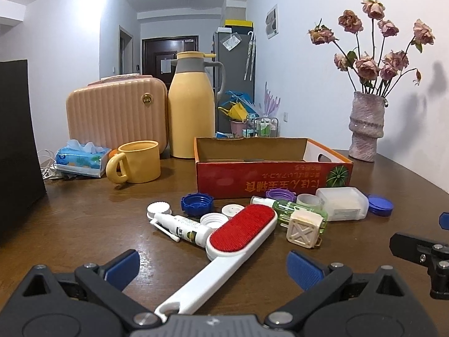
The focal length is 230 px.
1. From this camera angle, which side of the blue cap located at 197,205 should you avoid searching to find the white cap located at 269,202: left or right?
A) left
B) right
A) left
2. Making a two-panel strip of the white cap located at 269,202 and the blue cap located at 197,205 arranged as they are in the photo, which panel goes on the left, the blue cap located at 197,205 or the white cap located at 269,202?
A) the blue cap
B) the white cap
A) the blue cap
